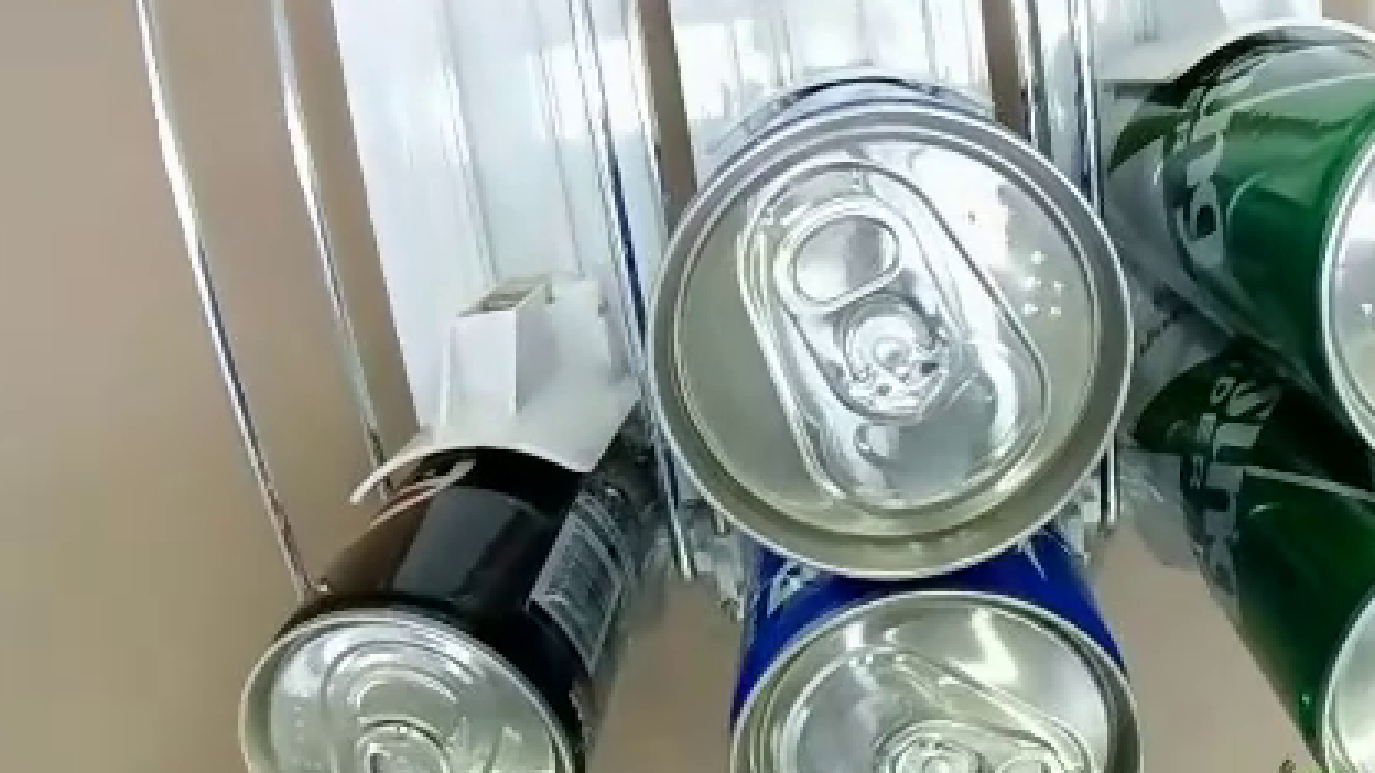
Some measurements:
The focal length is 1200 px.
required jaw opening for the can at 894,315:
5.1cm
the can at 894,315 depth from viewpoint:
12.2cm
